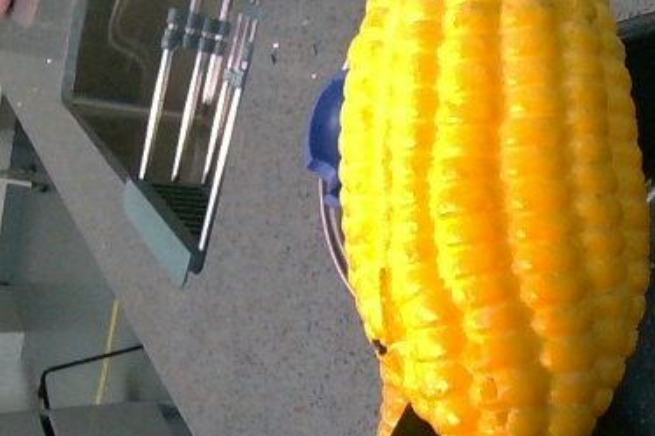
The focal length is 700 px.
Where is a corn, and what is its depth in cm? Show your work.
Location: (496, 214)
Endpoints: (359, 311), (642, 293)
Span in the image = √((642 - 359)² + (311 - 293)²) = 284 px
Actual span ≈ 3.5 cm
Distance = focal length · actual span / span in the image = 700 · 3.5 / 284 = 8.6 cm
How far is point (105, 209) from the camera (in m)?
0.760
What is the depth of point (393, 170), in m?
0.086
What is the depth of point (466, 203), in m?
0.081
